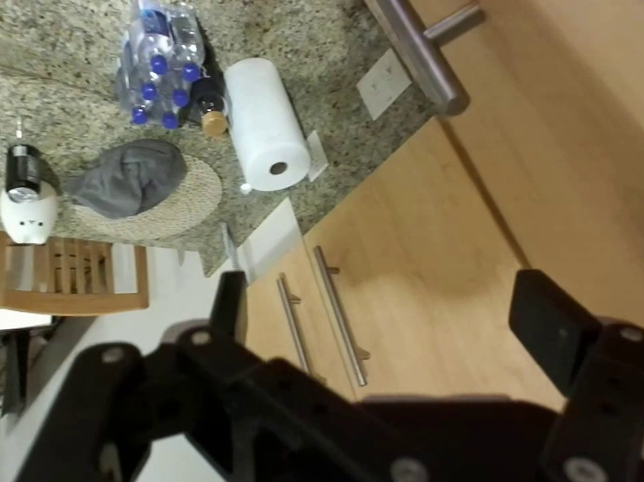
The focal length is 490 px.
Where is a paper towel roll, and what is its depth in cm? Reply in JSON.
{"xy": [268, 139], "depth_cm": 103.0}
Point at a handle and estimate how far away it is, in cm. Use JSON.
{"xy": [318, 250], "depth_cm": 72.1}
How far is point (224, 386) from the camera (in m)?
0.096
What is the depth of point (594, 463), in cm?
7.0
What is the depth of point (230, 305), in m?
0.131
